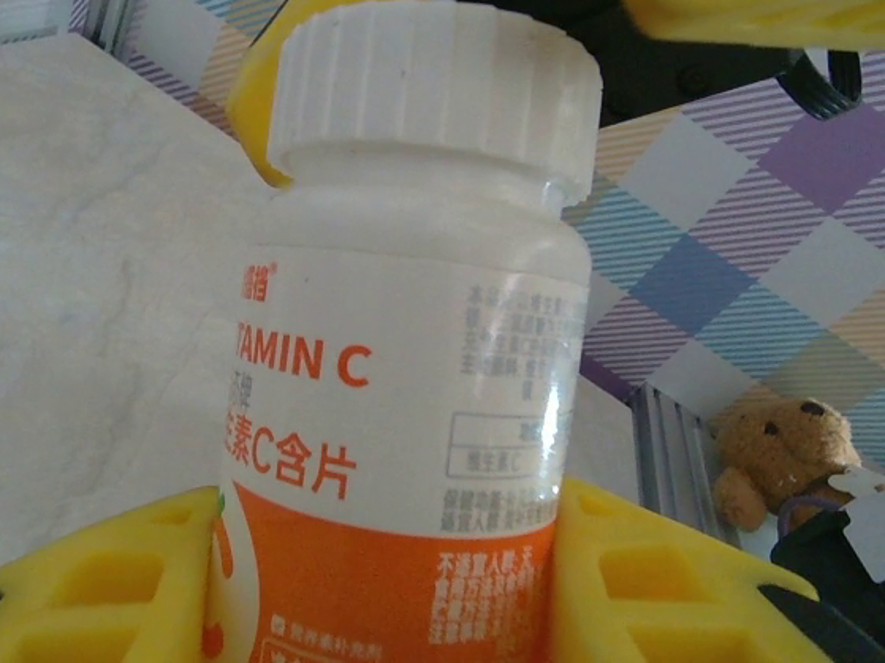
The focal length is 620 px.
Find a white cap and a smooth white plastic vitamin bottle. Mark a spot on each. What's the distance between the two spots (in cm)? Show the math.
White cap: at (467, 78), depth ~ 6.3 cm
Smooth white plastic vitamin bottle: at (407, 339), depth ~ 6.2 cm
Offset in the image plane ~ 2.7 cm
Depth offset = 6.3 - 6.2 = 0.1 cm
Total distance = sqrt(offset in the image plane**2 + depth offset**2) = sqrt(2.7**2 + 0.1**2) = 2.7 cm
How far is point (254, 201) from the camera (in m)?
0.582
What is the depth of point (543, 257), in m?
0.066
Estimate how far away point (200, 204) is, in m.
0.539
